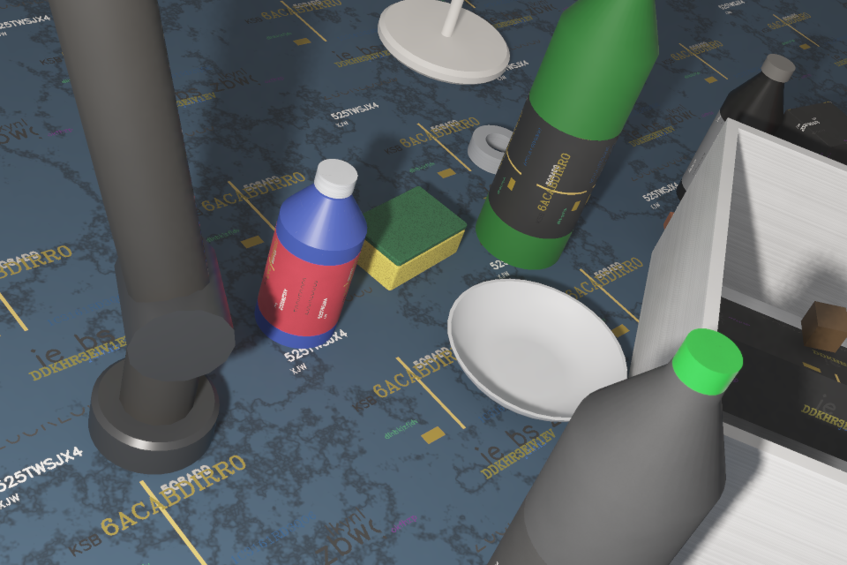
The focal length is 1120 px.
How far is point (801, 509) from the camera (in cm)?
73.7
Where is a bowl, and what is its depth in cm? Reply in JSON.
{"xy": [533, 347], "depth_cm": 97.3}
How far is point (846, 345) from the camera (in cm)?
110.3
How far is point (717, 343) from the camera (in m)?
0.552
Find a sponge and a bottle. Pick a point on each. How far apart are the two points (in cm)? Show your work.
Sponge: pixel (408, 237), depth ~ 98.2 cm
Bottle: pixel (311, 259), depth ~ 83.5 cm
Offset across the image ~ 7.4 cm
Depth offset = 98.2 - 83.5 = 14.7 cm
Total distance = sqrt(offset across the image**2 + depth offset**2) = sqrt(7.4**2 + 14.7**2) = 16.5 cm
